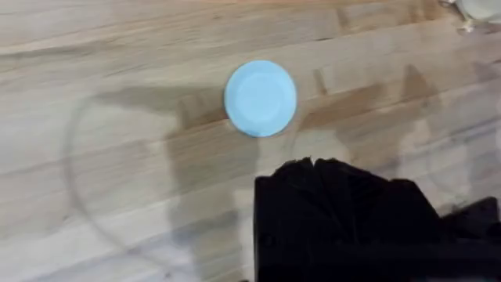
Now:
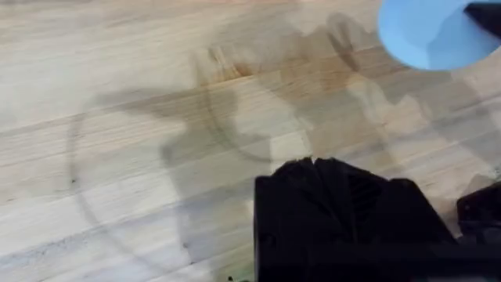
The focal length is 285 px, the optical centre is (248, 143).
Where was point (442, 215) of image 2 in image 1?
hidden
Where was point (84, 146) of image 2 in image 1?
[79, 184]
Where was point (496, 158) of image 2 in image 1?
[461, 186]
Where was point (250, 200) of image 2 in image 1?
[232, 230]
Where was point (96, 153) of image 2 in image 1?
[90, 191]
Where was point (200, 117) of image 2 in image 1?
[186, 155]
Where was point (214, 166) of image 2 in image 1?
[200, 200]
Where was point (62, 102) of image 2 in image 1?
[59, 145]
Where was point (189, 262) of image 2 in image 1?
out of view
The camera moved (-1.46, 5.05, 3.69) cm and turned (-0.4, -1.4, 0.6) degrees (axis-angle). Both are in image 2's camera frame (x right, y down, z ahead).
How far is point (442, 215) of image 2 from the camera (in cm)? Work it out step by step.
Same point in image 1: hidden, so can't triangulate
Depth by eye ≈ 50.1 cm
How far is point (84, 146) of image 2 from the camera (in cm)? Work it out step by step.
Same point in image 1: (79, 184)
Lens distortion: small
Corrected for the turn = (79, 184) rotated by (0.4, 1.4, -0.6) degrees = (89, 183)
Disparity in y = 183 - 146 = 37 px
Pixels from centre = 183 - 143 = 40 px
Depth = (focal length · move down - pixels from centre · move ahead) / disparity = (285 · 5.05 - 40 · 3.69) / 37 = (1439.25 - 147.6) / 37 = 1291.65 / 37 = 34.9 cm
